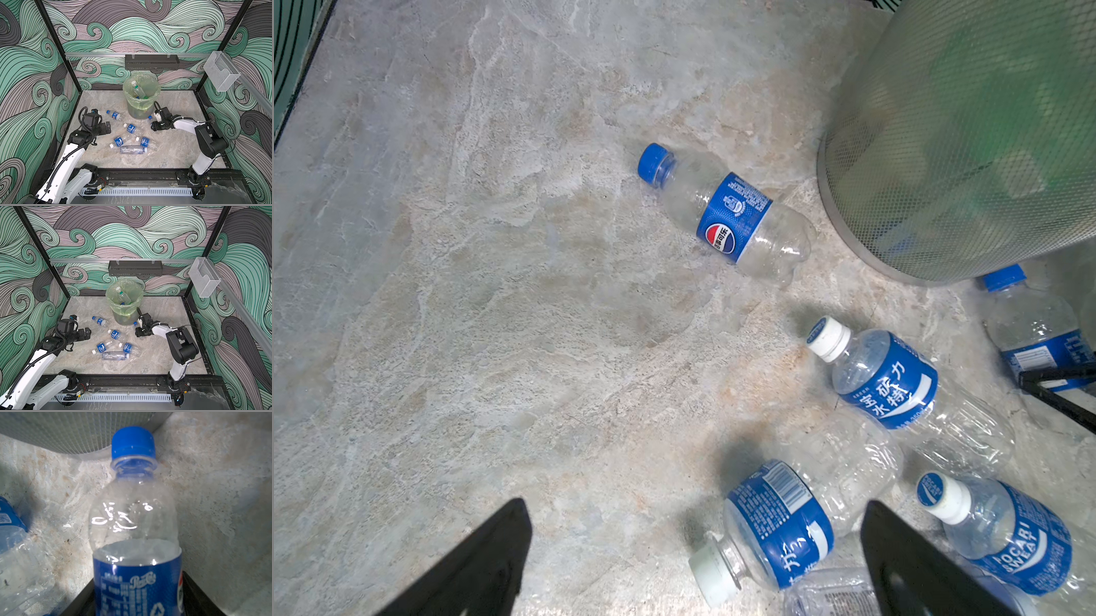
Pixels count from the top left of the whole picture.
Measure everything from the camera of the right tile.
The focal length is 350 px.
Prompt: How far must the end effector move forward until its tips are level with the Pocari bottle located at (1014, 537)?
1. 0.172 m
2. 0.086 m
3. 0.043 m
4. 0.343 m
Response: 2

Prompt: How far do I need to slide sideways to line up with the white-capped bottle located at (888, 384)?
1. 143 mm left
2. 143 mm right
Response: 2

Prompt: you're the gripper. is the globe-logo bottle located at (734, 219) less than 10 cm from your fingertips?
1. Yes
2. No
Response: 2

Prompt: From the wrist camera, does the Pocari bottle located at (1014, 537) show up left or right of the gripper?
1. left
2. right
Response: 2

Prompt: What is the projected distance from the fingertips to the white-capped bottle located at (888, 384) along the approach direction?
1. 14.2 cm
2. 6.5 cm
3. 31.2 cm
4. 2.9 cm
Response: 1

